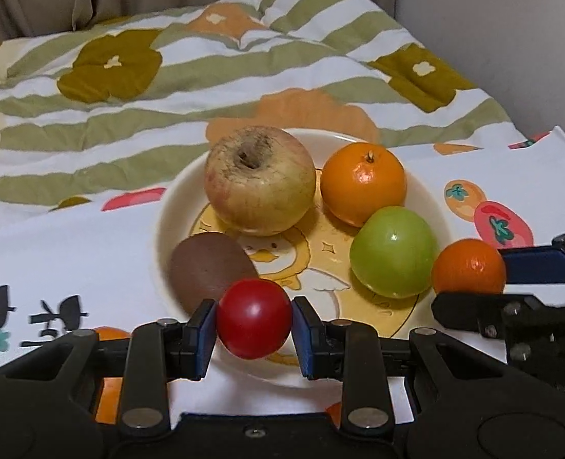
> What's the camera's distance to the spot at 361,43?
That's 0.858 meters.
> does the spot at 198,404 sit closer to the lens than the tomato at 253,318 does
Yes or no?
no
> The plate at 178,193 — depth?
Looks like 0.256 meters.
> how much farther is the spot at 263,16 compared to the spot at 25,185
by 0.420 meters
> How far is the spot at 241,199 from where the picture was taken?
Maybe 0.224 meters.
